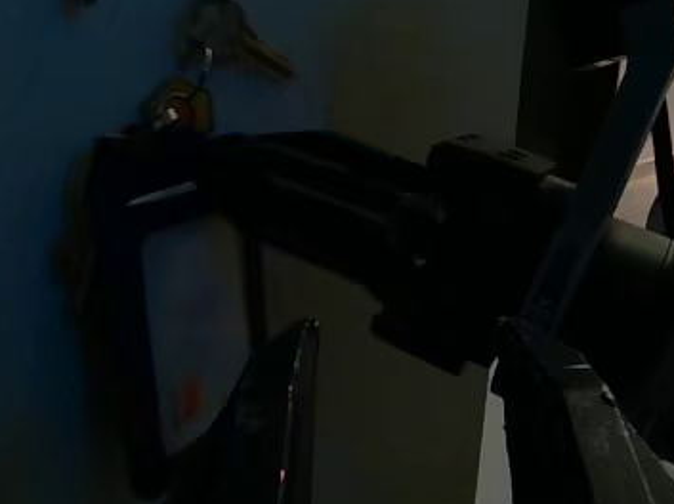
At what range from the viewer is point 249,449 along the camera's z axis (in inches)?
3.09

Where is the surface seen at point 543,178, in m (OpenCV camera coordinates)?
(0.048, -0.017, 0.178)

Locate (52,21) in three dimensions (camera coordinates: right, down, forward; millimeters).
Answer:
(-71, -58, 193)

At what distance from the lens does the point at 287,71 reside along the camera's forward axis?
249 mm

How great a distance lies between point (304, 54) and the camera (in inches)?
10.12

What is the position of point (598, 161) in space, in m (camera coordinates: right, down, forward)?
(0.055, -0.019, 0.159)

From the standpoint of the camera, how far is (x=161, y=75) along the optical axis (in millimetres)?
221

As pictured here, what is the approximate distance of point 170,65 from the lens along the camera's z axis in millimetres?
222

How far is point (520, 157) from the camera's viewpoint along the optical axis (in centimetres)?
19.0

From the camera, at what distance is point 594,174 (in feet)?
0.52

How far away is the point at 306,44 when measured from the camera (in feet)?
0.84

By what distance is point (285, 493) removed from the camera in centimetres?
7.5
